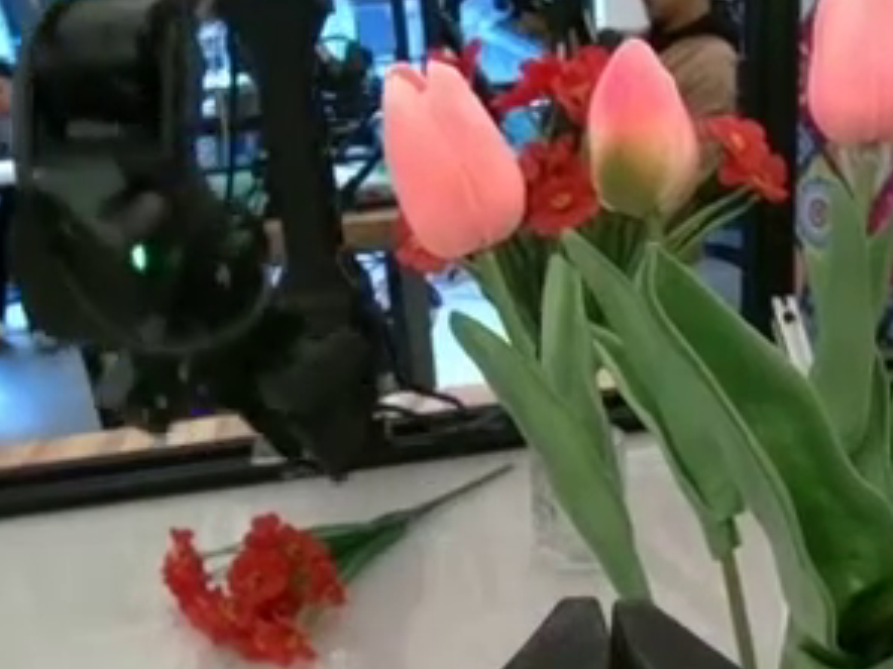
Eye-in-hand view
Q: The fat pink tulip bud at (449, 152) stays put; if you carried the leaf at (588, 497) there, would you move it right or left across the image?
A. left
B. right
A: A. left
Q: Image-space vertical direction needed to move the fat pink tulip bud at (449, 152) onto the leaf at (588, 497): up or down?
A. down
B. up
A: A. down
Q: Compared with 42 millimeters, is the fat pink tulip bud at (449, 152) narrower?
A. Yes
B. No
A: A. Yes
